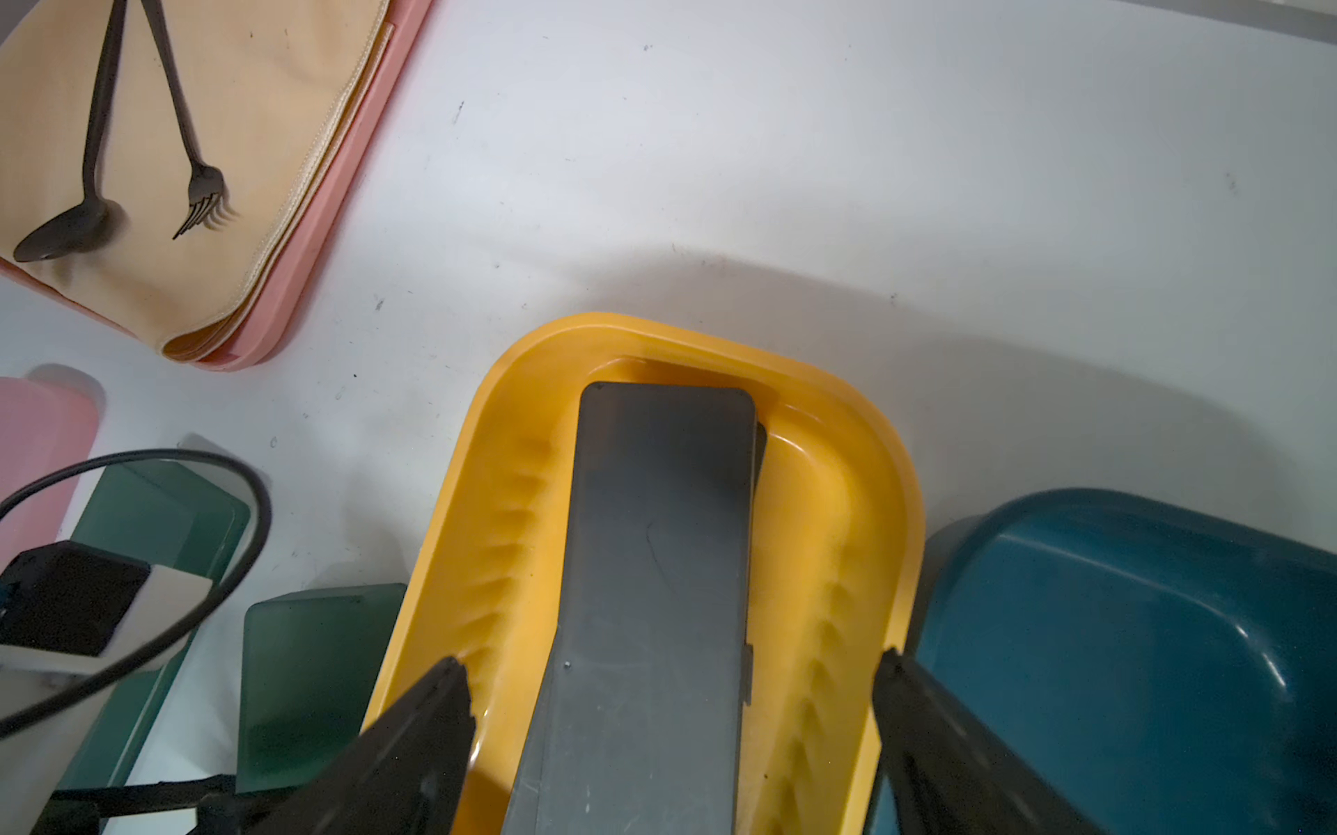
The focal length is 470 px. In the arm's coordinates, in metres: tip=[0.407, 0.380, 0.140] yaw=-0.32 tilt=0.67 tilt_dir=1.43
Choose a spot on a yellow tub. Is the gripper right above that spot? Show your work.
Yellow tub: at (838, 517)
Where the gripper would land: (698, 614)
Gap right in the picture: about 0.056 m
Gap up in the picture: about 0.030 m
Picture right, in the arm's axes = (cos(yaw), sin(yaw)) = (cos(-0.32), sin(-0.32)) = (0.949, -0.315)
Picture up, in the arm's axes = (-sin(yaw), cos(yaw)) = (0.315, 0.949)
Move = gap right * picture right + gap up * picture up = 0.056 * (0.949, -0.315) + 0.030 * (0.315, 0.949) = (0.063, 0.011) m
Goal = tip + move = (0.407, 0.380) + (0.063, 0.011) = (0.470, 0.391) m
Length of the move = sqrt(0.063^2 + 0.011^2) = 0.064 m
Lined up (within 0.02 m)? 0.064 >= 0.02, so no
